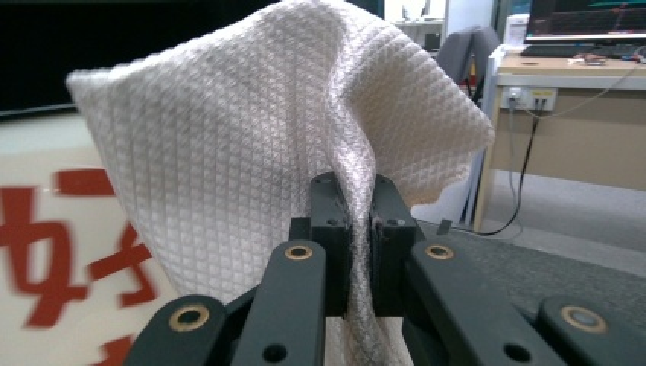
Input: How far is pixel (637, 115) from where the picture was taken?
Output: 1050mm
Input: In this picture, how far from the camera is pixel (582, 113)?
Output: 1111mm
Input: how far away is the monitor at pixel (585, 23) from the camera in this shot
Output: 1331mm
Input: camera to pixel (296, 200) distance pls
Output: 109mm
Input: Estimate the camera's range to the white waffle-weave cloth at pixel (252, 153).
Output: 102mm
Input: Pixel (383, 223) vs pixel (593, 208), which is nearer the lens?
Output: pixel (383, 223)
